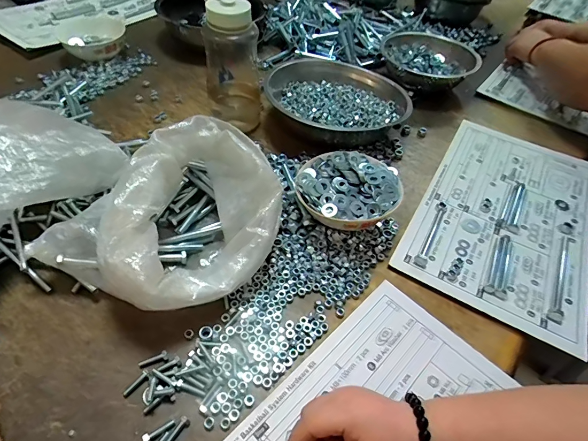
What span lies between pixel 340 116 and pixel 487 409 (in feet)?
1.60

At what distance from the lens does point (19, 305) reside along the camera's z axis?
413mm

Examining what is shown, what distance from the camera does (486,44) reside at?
99.4 cm

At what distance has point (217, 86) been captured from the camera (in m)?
0.62

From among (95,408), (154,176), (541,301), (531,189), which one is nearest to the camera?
(95,408)

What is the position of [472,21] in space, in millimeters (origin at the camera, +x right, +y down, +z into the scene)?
(534, -597, 1076)

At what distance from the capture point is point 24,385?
35.8 cm

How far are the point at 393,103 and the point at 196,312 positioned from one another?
0.52 meters

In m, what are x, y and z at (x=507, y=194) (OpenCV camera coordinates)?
(0.351, -0.043, 0.590)

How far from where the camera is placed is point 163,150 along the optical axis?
0.42m

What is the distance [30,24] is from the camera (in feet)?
2.81

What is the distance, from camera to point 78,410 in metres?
0.35

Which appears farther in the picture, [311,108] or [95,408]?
[311,108]

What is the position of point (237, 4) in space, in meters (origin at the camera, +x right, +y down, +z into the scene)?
(-0.083, -0.317, 0.527)

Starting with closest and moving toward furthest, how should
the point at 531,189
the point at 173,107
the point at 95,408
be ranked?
1. the point at 95,408
2. the point at 531,189
3. the point at 173,107

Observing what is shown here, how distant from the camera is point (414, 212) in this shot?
563 mm

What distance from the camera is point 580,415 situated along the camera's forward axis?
280 mm

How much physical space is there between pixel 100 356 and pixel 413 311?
356mm

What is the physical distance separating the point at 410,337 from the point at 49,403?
380 mm

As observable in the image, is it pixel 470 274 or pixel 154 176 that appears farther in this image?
pixel 470 274

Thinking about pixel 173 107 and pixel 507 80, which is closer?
pixel 173 107

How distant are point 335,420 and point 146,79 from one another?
71.8cm

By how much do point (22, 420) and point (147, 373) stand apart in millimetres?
115
